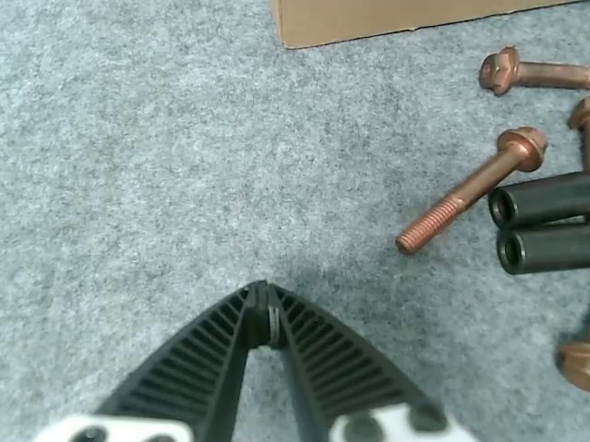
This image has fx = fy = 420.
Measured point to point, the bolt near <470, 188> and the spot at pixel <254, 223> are 9 cm apart.
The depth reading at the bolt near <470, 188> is 17 cm.
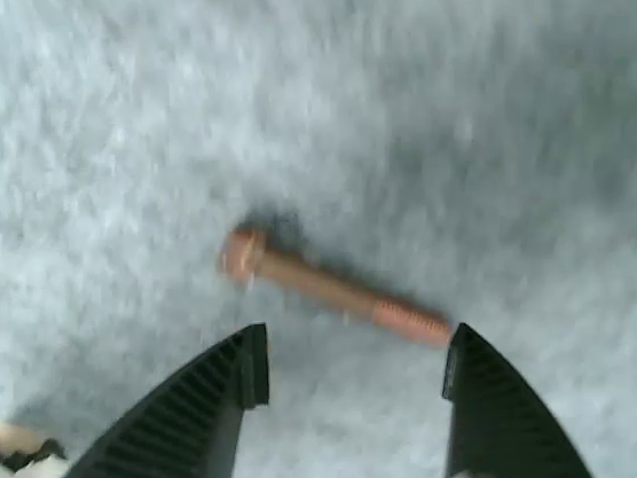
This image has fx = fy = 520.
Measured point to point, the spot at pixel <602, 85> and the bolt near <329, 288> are 9 cm apart.
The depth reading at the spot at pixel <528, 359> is 17 cm.
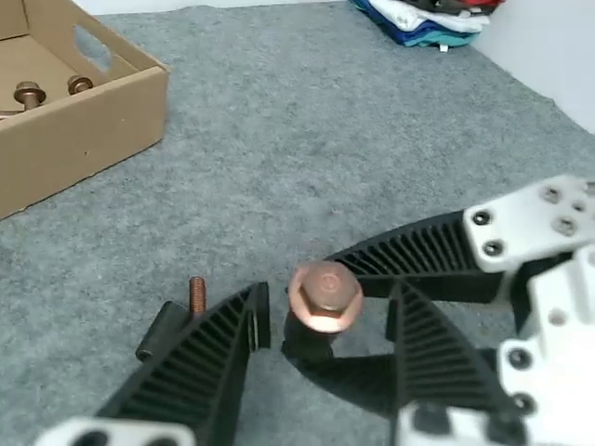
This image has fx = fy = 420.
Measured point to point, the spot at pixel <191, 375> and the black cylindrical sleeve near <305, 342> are 5 cm apart.
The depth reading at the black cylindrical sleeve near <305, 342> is 13 cm.
